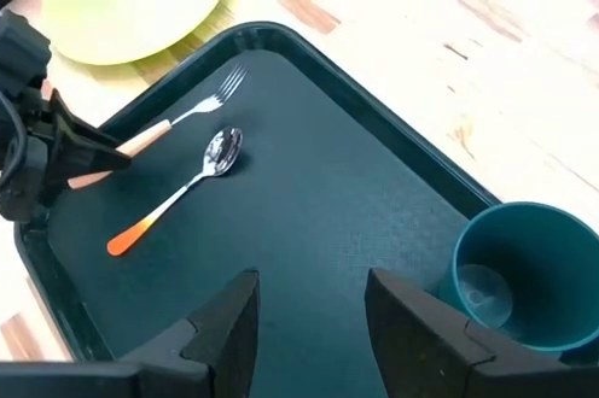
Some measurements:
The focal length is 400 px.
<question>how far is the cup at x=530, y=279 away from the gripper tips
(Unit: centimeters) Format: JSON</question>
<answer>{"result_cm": 24.9}</answer>
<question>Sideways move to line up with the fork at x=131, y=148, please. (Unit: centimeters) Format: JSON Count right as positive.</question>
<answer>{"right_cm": -14.7}</answer>
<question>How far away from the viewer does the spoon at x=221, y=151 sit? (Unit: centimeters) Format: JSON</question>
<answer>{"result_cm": 39.7}</answer>
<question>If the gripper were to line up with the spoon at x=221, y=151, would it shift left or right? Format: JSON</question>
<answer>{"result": "left"}</answer>
